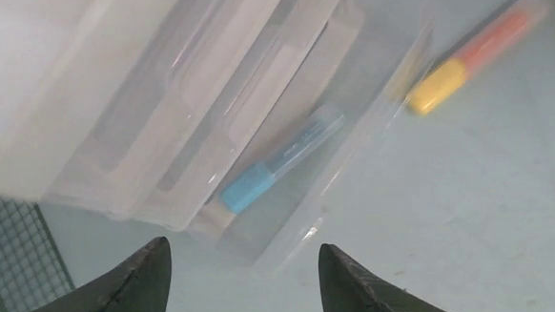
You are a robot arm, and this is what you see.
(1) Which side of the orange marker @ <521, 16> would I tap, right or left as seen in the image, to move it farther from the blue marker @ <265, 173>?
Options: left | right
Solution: left
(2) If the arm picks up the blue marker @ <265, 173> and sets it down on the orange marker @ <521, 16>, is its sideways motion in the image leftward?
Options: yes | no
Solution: no
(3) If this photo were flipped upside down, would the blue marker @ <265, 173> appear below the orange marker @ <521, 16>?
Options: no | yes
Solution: no
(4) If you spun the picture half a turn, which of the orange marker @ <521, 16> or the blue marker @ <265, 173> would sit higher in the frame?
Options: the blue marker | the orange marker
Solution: the blue marker
